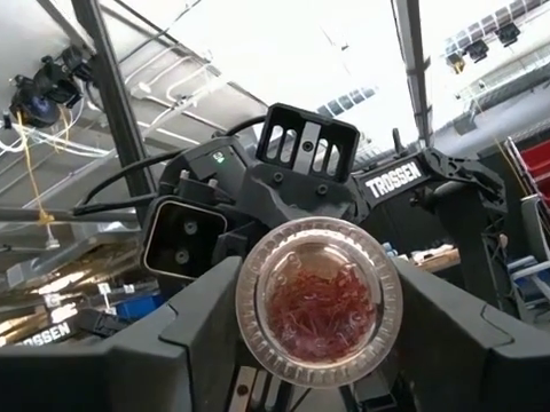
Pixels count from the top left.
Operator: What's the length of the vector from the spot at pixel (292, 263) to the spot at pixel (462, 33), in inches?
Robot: My estimate is 169.0 inches.
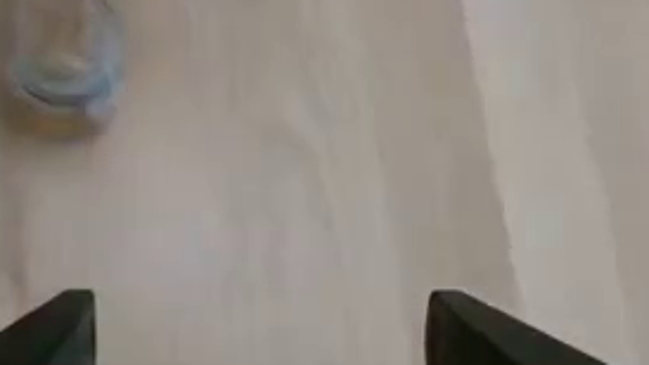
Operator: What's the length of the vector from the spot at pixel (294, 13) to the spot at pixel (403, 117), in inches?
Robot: My estimate is 2.4 inches.
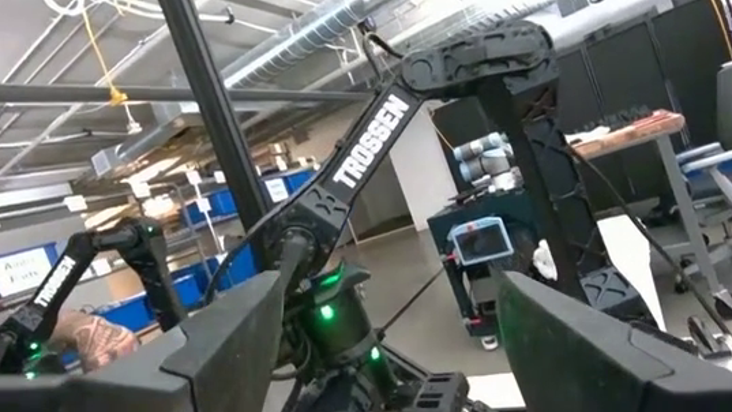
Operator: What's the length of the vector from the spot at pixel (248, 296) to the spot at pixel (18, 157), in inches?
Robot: My estimate is 231.1 inches.
